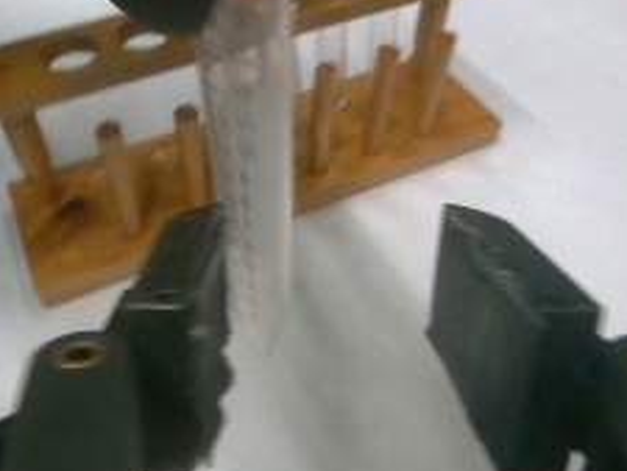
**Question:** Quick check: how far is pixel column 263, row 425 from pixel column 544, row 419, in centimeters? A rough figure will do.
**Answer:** ~16 cm

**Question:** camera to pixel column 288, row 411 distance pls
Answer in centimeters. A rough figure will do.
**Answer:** ~23 cm

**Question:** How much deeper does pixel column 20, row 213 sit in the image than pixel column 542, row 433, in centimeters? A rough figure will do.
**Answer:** ~18 cm

